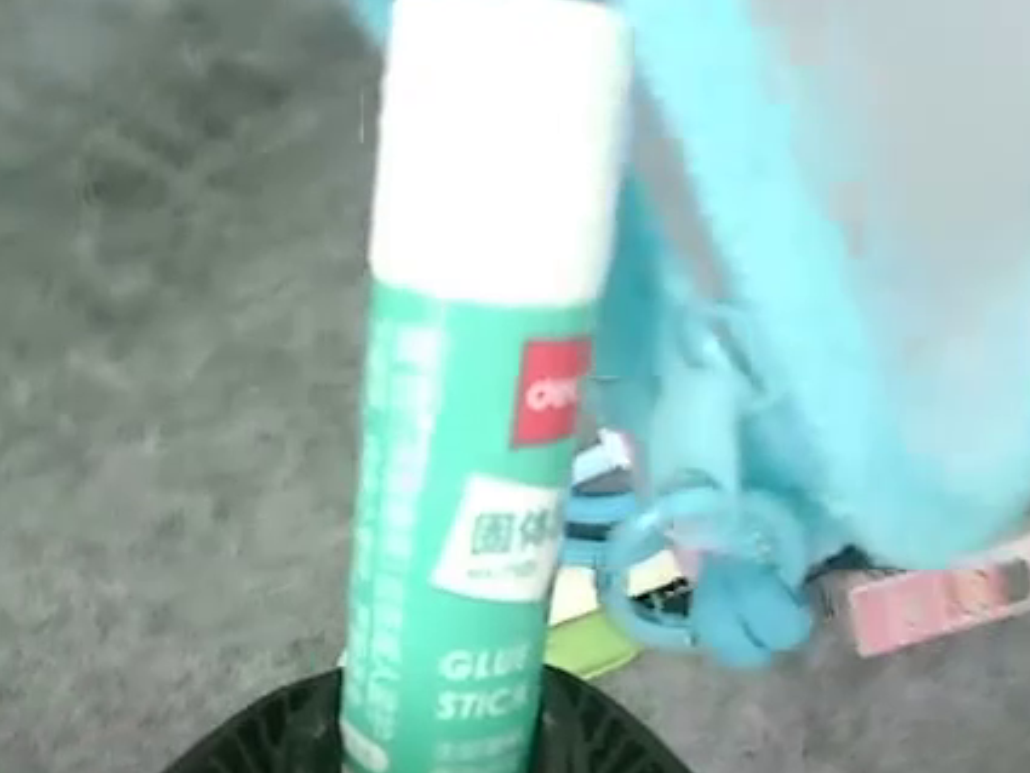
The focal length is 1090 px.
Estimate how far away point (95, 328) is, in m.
0.210
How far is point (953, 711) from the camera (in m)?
0.246
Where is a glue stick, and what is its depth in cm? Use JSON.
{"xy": [505, 81], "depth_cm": 8.4}
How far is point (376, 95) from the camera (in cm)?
20.1
